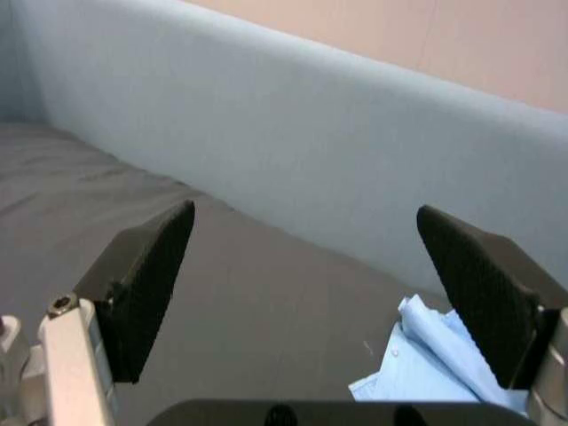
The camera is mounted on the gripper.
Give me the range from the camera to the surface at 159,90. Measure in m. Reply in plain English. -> The camera is separated from the surface at 159,90 by 0.796 m.
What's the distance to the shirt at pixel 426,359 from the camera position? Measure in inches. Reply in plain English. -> Looking through the camera, the shirt at pixel 426,359 is about 18.5 in away.
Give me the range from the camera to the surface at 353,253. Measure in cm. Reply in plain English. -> The surface at 353,253 has a depth from the camera of 75.8 cm.
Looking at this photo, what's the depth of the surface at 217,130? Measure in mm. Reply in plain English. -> The surface at 217,130 is at a depth of 780 mm.
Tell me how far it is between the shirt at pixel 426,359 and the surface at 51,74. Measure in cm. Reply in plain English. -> The straight-line distance between the shirt at pixel 426,359 and the surface at 51,74 is 114.9 cm.
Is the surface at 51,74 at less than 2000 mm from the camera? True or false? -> true
